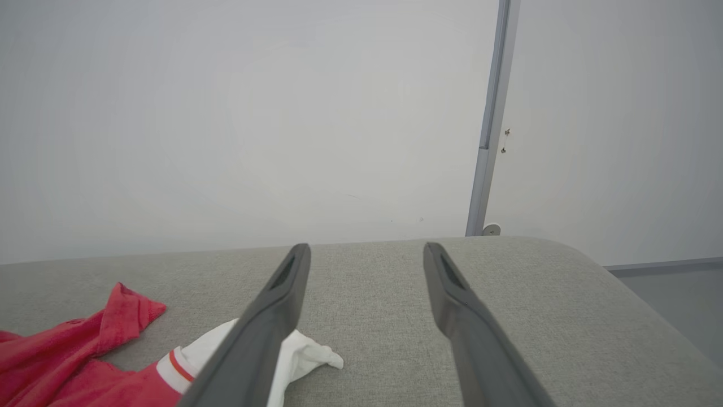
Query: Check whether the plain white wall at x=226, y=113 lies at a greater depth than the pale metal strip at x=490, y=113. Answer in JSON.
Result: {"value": false}
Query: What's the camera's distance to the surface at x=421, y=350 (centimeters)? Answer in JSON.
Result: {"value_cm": 25.3}
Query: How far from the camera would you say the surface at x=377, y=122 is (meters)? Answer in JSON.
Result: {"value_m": 0.523}
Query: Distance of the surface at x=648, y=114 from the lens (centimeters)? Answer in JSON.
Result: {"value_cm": 61.7}
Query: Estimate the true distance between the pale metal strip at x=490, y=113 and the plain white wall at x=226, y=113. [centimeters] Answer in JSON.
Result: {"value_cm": 50.5}
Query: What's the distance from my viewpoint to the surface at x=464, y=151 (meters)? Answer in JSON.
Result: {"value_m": 0.560}
